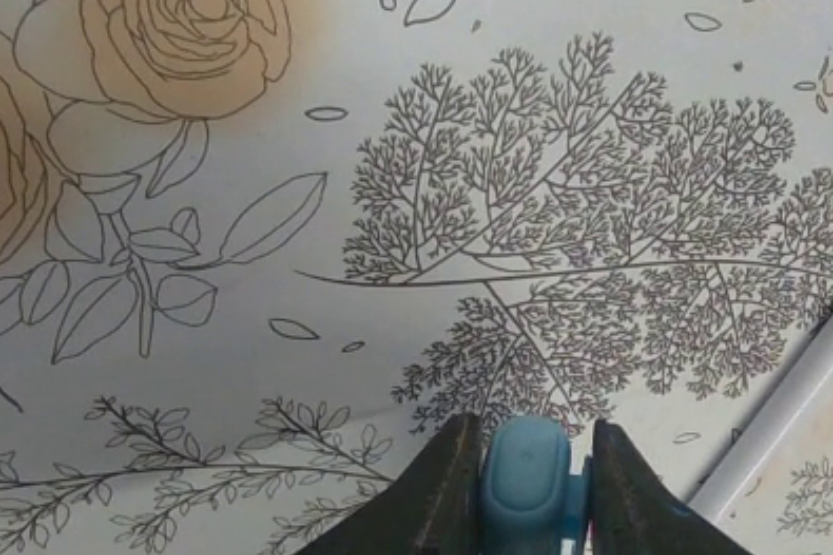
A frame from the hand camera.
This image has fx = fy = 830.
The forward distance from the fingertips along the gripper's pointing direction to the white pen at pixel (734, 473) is 2.4 centimeters.
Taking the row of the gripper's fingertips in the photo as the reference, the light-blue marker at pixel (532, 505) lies below it.
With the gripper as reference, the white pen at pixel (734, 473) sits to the right.
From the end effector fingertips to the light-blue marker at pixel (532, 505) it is 2.3 centimeters.
